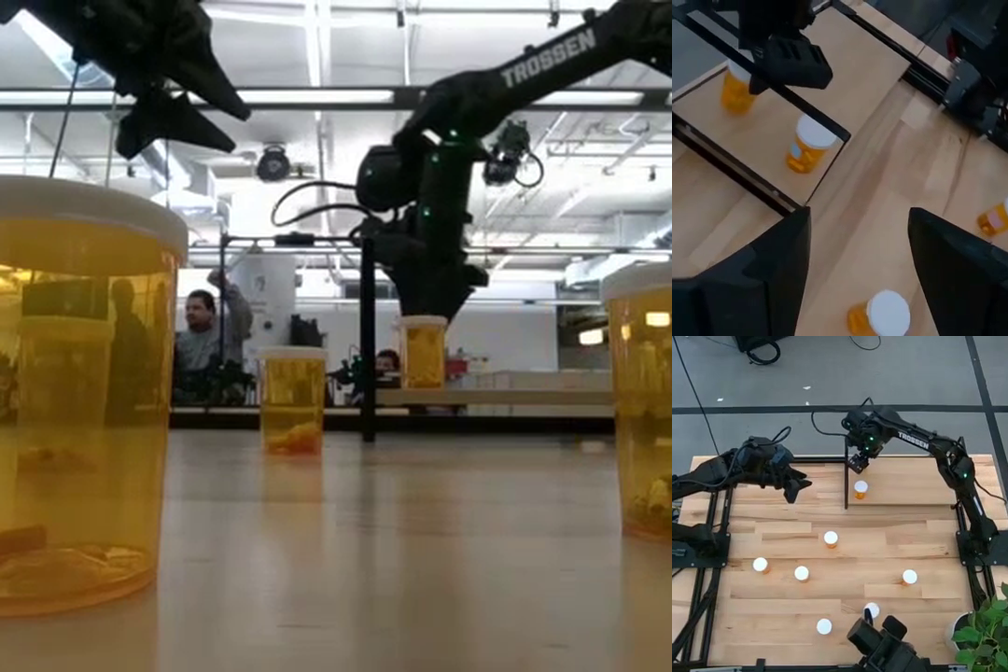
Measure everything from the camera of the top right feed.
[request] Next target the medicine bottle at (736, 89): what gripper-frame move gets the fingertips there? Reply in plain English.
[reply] It needs 0.127 m left, 0.026 m up and 0.258 m forward.
